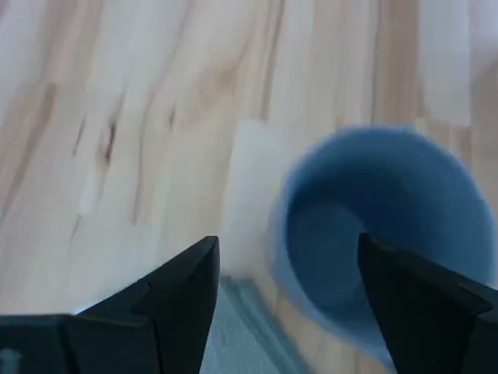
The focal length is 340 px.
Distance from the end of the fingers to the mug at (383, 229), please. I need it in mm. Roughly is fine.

112

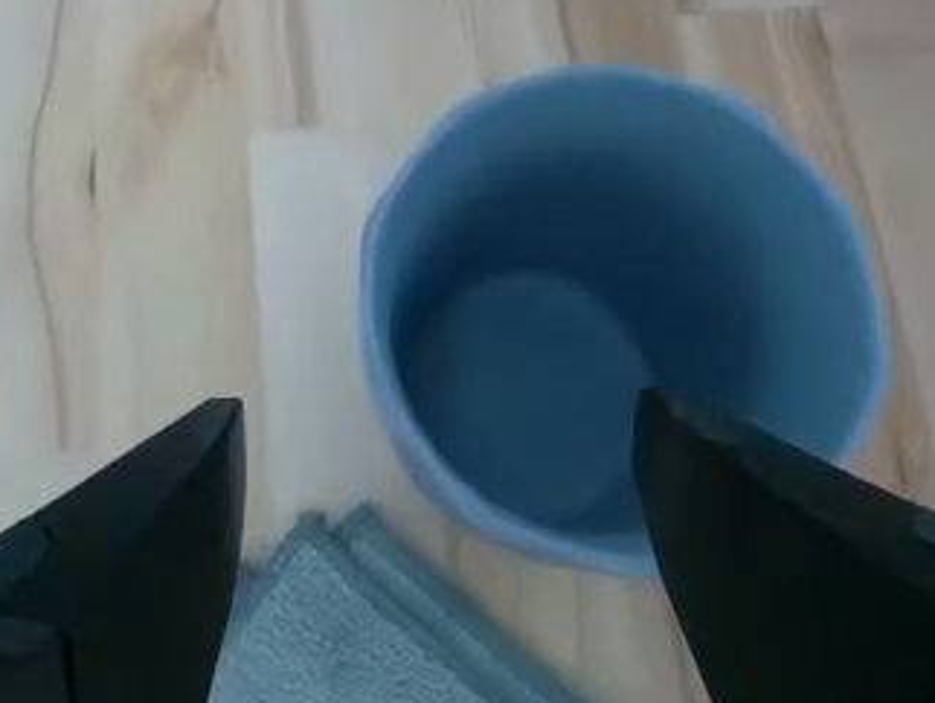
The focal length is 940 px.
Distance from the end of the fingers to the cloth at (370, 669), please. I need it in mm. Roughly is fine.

135

